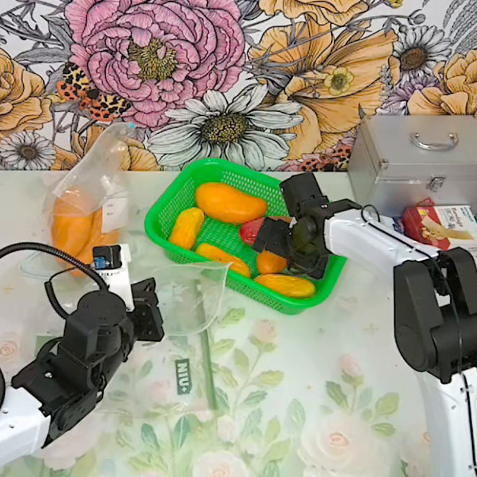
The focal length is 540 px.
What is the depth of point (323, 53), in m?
1.039
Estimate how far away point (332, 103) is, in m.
1.123
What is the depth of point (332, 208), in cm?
80.0
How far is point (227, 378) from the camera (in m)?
0.933
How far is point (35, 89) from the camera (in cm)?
109.1
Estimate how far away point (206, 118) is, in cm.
115.0
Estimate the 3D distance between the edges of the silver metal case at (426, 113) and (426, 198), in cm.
19.0
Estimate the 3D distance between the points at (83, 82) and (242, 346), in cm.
60.6
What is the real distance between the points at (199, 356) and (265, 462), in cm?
20.7
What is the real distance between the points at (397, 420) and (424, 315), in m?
0.375
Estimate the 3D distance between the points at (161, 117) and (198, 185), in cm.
16.6
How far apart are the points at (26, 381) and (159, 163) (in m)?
0.748
